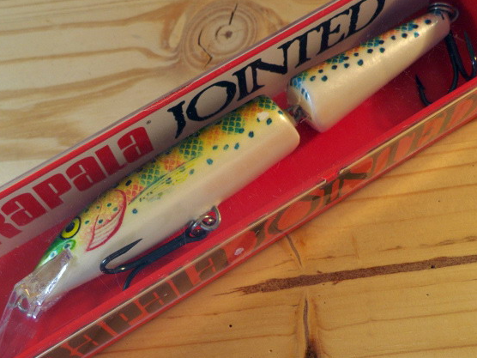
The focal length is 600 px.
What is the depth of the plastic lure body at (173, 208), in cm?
14.8
